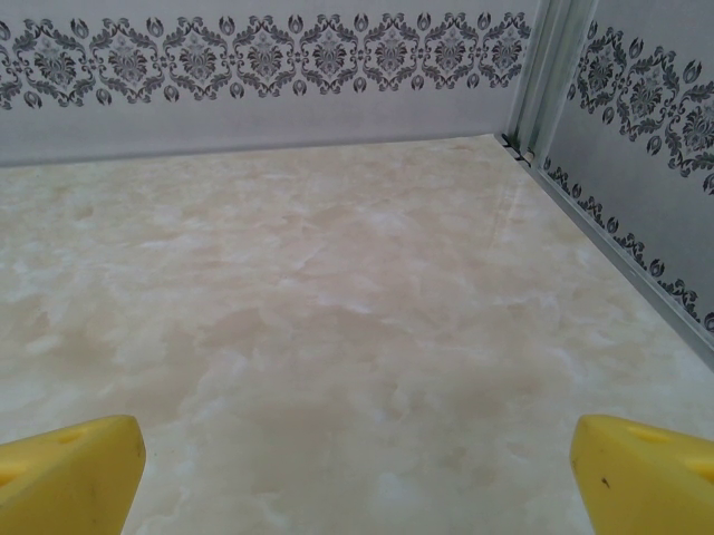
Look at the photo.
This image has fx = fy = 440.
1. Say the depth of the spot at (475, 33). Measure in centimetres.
42.2 centimetres.
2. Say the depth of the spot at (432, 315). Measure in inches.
10.3 inches.
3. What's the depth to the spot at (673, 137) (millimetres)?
327 millimetres.
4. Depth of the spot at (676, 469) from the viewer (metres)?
0.066 metres.
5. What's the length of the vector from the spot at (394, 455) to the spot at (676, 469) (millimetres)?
144 millimetres.
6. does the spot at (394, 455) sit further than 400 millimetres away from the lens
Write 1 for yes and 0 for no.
0
